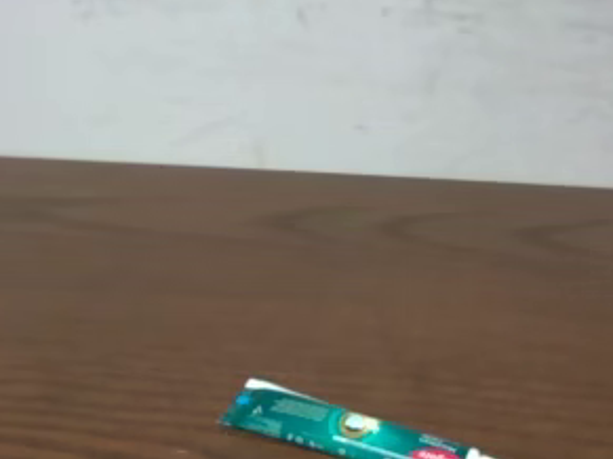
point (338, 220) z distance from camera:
540 millimeters
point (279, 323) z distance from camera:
417 millimeters
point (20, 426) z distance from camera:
336 millimeters
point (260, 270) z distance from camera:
472 millimeters
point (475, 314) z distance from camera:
429 millimeters
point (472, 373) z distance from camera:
377 millimeters
